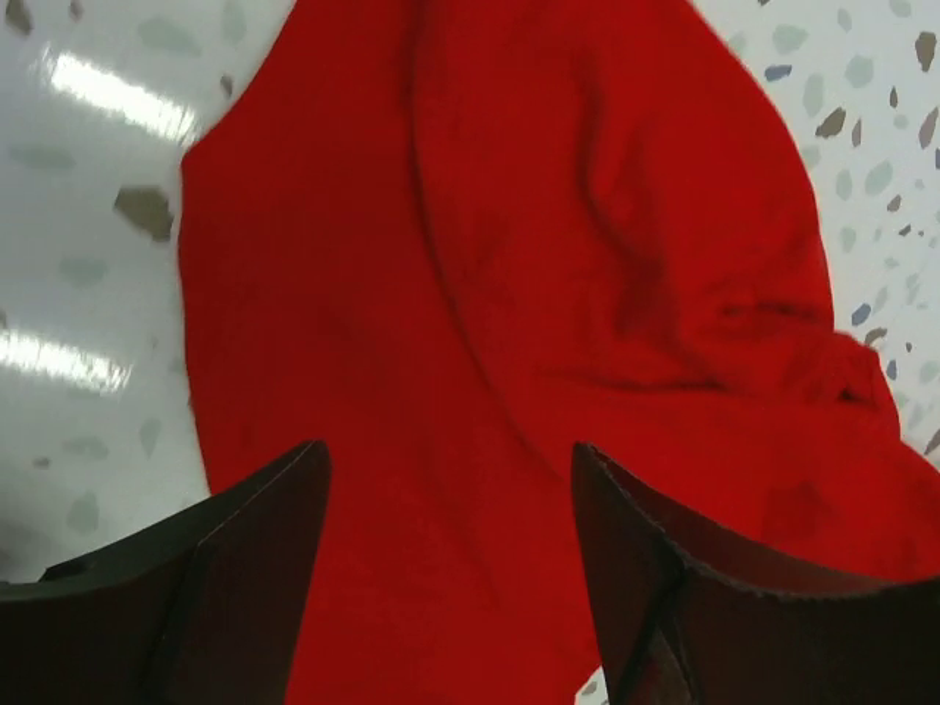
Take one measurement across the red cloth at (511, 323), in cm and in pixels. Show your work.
True size ≈ 29.5 cm
Edge pixels: (200, 435), (815, 215)
Size in pixels = √((815 - 200)² + (435 - 215)²) = 653 px
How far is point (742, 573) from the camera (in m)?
0.068
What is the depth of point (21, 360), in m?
0.184
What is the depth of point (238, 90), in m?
0.185
